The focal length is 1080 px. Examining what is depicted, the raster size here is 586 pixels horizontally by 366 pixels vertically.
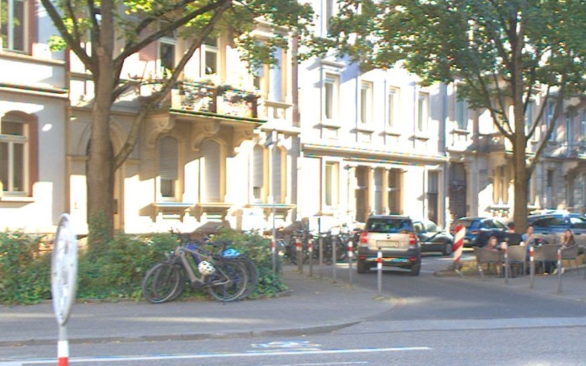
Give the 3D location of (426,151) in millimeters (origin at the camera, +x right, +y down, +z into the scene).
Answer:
(6152, -1385, 49910)

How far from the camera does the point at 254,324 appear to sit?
16.1 metres

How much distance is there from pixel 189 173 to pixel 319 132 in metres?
7.96

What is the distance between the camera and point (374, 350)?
13.1 m

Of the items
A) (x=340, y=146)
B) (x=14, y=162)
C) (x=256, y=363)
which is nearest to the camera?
(x=256, y=363)

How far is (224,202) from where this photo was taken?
37922 millimetres

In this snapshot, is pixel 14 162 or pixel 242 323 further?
pixel 14 162

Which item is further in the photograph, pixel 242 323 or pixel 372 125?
pixel 372 125

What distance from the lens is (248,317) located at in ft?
55.4

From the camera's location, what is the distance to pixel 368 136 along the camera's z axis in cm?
4588

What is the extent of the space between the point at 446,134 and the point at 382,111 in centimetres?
579

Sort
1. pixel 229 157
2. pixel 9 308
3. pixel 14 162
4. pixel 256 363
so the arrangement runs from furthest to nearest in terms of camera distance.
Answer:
pixel 229 157 > pixel 14 162 > pixel 9 308 > pixel 256 363

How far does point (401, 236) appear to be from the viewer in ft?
98.9

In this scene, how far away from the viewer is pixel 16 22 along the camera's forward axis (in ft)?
107

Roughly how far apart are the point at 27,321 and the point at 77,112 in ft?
54.7

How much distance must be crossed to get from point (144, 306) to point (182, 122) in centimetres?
1847

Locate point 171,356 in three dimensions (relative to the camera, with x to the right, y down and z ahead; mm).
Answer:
(-1425, 1940, 12619)

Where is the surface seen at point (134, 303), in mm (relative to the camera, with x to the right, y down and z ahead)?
(-2706, 1964, 18521)

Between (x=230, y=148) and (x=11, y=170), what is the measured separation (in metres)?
9.56

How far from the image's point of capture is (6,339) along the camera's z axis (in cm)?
1430

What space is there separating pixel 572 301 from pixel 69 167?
16736 mm

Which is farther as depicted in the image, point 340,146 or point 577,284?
point 340,146

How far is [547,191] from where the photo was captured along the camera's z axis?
6298cm
